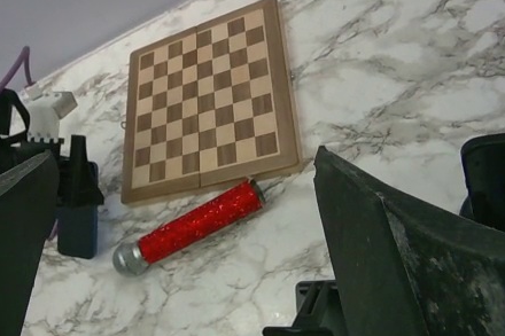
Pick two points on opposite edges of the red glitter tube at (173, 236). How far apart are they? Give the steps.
Actual size ≈ 22.6 cm
Opposite edges: (116, 266), (261, 192)
Apparent size = √((261 − 116)² + (266 − 192)²) = 163 px
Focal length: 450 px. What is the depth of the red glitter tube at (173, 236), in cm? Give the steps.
Distance = focal length × actual size / apparent size = 450 × 22.6 / 163 = 62.4 cm
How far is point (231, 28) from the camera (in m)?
0.733
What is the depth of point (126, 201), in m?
0.689
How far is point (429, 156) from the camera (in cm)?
51.9
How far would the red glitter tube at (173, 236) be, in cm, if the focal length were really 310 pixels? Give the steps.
Distance = focal length × actual size / apparent size = 310 × 22.6 / 163 = 43.0 cm
